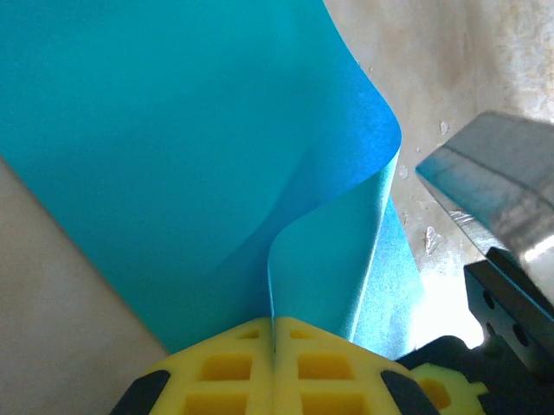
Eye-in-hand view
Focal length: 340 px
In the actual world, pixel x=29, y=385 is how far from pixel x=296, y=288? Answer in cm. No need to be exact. 7 centimetres
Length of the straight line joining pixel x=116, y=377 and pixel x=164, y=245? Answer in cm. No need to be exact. 3 centimetres
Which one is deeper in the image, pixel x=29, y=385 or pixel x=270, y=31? pixel x=270, y=31
